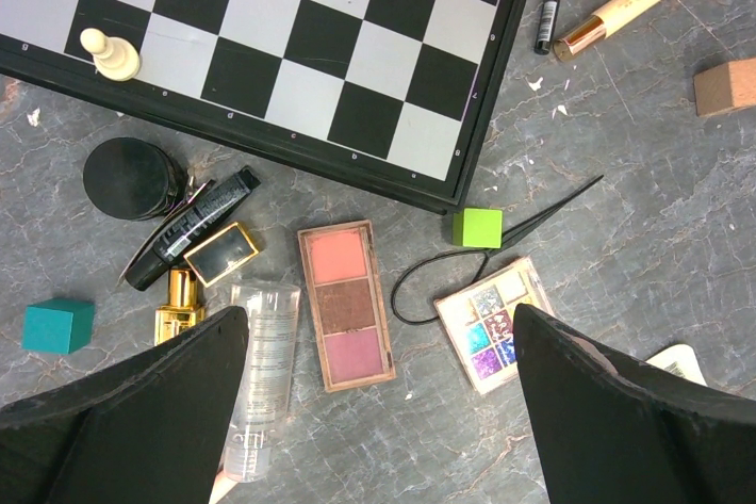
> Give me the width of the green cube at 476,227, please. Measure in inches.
around 1.2 in
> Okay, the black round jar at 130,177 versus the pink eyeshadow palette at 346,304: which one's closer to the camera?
the black round jar
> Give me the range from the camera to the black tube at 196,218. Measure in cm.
around 26.8 cm
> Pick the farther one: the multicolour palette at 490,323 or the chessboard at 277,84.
the multicolour palette
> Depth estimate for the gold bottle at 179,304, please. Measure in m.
around 0.271 m
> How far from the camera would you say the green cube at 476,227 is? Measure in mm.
around 287 mm
